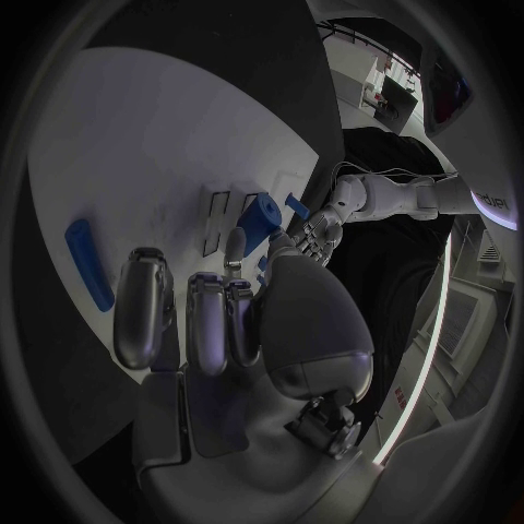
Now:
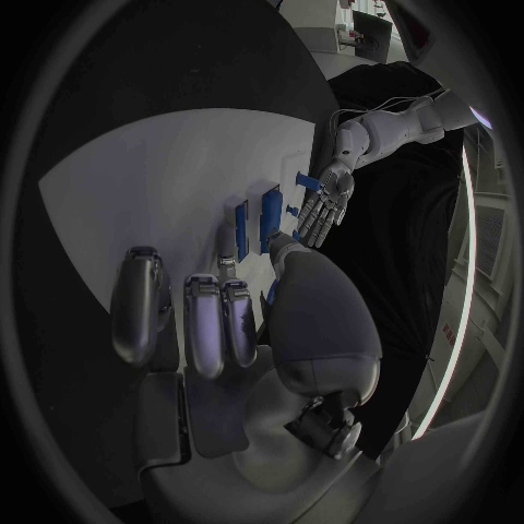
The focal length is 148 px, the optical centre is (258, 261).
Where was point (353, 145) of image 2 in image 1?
[349, 199]
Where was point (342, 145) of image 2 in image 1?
[339, 196]
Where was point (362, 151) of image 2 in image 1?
[357, 207]
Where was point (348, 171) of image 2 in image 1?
[339, 222]
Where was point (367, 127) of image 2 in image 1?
[366, 186]
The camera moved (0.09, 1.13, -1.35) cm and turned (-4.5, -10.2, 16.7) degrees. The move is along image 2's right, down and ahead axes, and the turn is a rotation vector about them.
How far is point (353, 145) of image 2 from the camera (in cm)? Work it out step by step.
In image 1: (349, 199)
Lens distortion: too large to triangulate
Estimated depth ≈ 27.6 cm
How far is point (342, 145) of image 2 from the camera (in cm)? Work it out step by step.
In image 1: (339, 196)
Lens distortion: too large to triangulate
Estimated depth ≈ 27.9 cm
